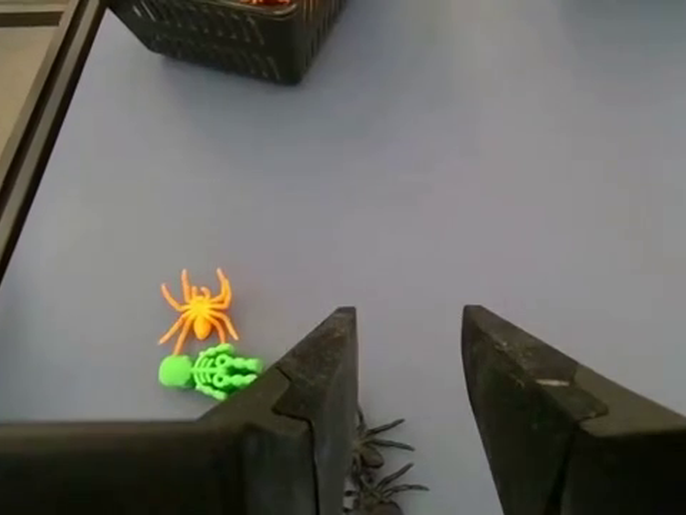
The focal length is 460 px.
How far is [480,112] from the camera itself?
214mm

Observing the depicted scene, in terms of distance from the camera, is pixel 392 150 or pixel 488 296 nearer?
pixel 488 296

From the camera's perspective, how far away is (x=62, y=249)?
0.664 feet

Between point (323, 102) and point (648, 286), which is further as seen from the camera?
point (323, 102)

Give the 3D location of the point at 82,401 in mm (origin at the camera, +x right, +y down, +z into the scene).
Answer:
(-95, 52, 173)

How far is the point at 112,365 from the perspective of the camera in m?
0.177

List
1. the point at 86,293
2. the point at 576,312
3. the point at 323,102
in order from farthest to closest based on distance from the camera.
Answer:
the point at 323,102, the point at 86,293, the point at 576,312

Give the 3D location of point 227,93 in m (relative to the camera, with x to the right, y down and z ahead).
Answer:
(-0.057, -0.082, 0.233)

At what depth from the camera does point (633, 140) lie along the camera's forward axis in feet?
0.655

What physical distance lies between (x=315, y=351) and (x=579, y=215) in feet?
0.495

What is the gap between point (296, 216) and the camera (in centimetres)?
19.9

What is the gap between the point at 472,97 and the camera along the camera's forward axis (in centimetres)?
21.8

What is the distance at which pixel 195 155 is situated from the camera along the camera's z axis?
0.218 metres

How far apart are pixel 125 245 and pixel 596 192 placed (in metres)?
0.201

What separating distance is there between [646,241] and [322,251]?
0.427ft

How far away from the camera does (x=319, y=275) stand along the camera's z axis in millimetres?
186

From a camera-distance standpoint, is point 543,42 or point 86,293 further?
point 543,42

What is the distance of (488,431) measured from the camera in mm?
89

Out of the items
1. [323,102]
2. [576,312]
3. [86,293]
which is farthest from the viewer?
[323,102]

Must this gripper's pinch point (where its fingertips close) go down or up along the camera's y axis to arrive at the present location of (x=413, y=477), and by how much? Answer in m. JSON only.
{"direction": "down", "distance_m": 0.054}

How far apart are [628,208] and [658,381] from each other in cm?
7.1

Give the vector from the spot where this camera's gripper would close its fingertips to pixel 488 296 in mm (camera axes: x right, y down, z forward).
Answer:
(40, -3, 67)

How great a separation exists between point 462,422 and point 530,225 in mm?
84

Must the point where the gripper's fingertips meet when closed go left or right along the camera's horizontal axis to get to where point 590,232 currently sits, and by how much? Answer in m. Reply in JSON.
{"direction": "right", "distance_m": 0.085}

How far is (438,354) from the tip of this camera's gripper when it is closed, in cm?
6.5

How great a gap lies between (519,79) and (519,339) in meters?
0.179

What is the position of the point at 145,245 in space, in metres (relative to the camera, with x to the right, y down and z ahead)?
(-0.083, -0.005, 0.199)
